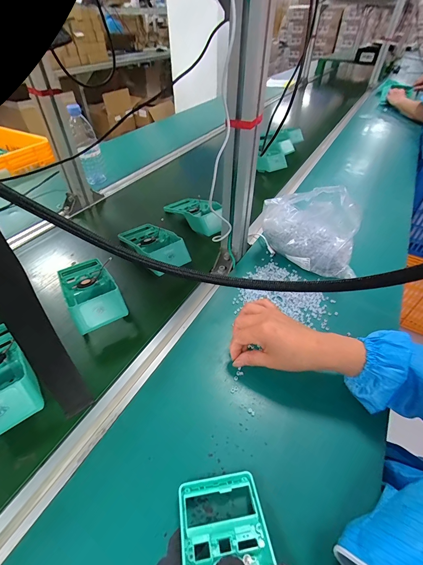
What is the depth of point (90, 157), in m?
0.74
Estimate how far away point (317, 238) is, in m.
0.49
